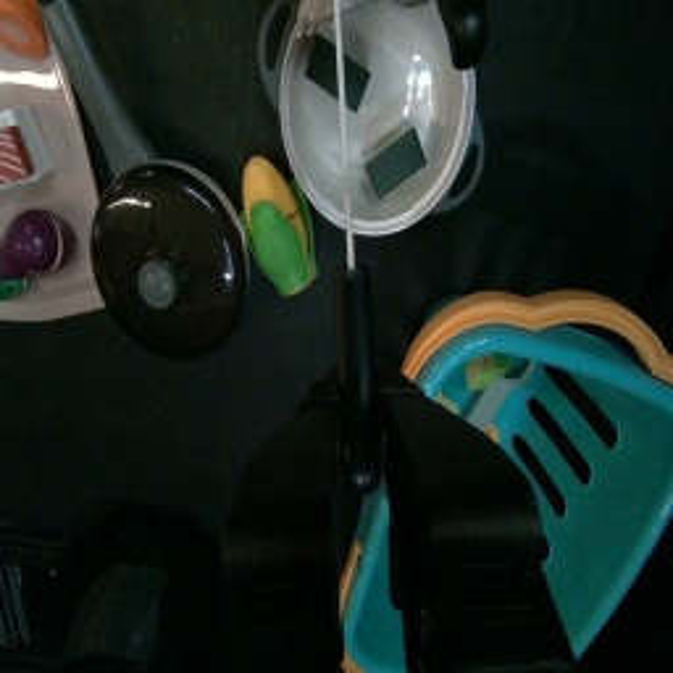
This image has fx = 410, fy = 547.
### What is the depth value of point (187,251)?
289mm

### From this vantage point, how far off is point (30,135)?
282mm

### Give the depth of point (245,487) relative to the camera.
79mm

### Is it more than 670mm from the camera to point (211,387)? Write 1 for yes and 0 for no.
0

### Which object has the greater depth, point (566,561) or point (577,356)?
point (566,561)

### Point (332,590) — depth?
72mm

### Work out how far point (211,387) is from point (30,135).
194mm

